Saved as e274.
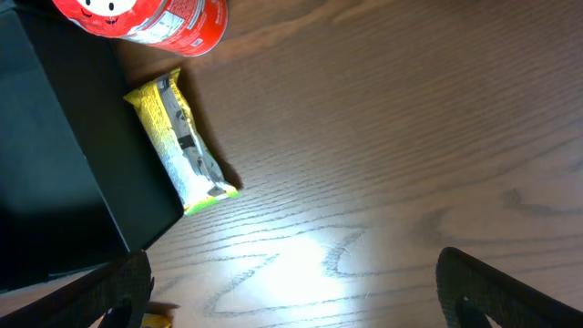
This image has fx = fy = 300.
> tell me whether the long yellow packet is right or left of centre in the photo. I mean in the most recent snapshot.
left
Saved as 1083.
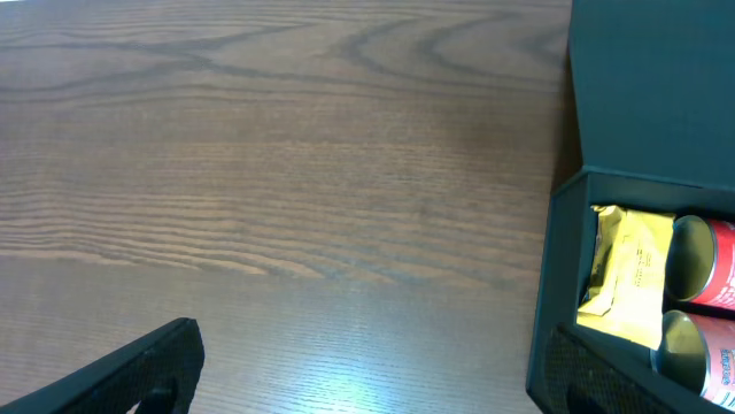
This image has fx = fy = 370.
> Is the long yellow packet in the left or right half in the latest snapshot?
right
